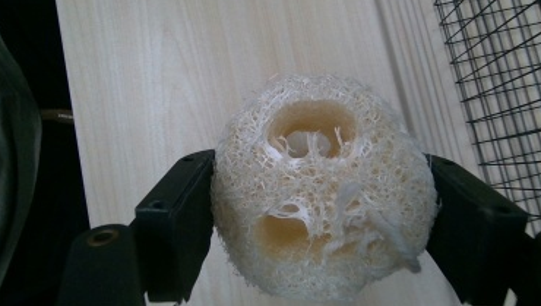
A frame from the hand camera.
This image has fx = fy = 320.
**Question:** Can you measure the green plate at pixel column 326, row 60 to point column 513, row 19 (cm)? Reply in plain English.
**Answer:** I can't see the green plate here.

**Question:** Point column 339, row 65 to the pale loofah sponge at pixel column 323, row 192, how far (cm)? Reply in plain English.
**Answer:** From point column 339, row 65 to the pale loofah sponge at pixel column 323, row 192 it is 15.3 cm.

